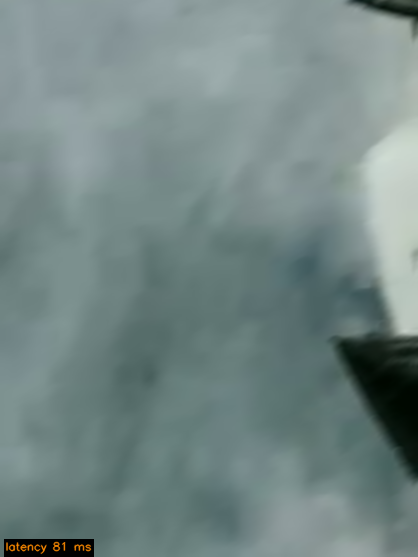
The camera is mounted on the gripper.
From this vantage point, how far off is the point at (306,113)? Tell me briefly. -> It's about 15.0 centimetres away.
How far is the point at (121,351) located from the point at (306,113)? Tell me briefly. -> Looks like 5.3 centimetres.
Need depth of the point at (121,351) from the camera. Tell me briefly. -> It's roughly 12.7 centimetres from the lens.
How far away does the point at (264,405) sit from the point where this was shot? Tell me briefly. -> It's 13.6 centimetres away.
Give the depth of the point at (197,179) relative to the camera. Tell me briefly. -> Around 13.8 centimetres.
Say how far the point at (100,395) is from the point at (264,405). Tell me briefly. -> I'd say 2.6 centimetres.
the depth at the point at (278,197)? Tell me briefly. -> Roughly 14.4 centimetres from the viewpoint.
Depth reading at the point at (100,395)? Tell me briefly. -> Close to 12.4 centimetres.
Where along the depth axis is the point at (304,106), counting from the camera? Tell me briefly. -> Depth: 15.0 centimetres.
